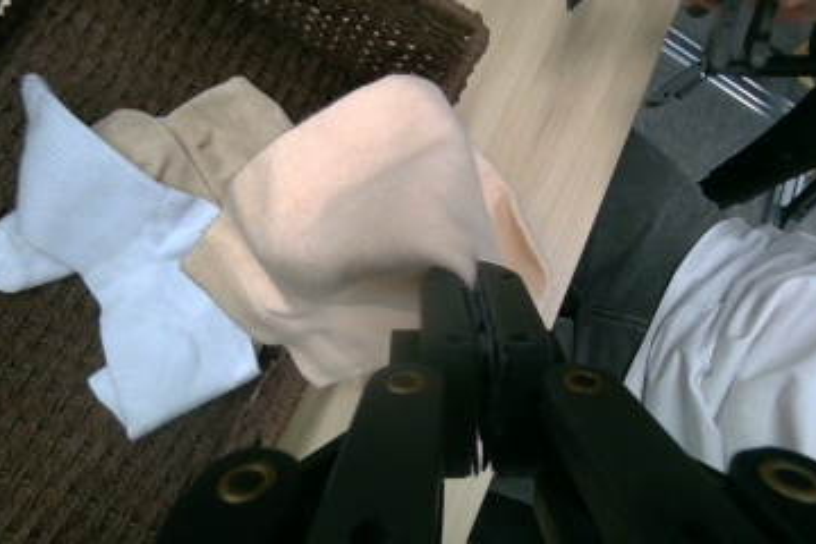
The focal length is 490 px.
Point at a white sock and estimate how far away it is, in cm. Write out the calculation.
Position in the image: (109, 273)
Edge pixels: (21, 164), (234, 386)
Span in pixels = √((234 − 21)² + (386 − 164)²) = 308 px
True span ≈ 16.3 cm
Distance from the camera = focal length × true span ÷ span in pixels = 490 × 16.3 ÷ 308 = 25.9 cm
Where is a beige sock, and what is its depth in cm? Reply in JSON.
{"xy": [207, 130], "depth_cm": 29.9}
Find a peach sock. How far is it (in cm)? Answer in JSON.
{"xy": [347, 214], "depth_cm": 11.0}
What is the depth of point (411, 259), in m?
0.113
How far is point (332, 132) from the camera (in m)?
0.116
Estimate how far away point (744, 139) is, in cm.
129.0
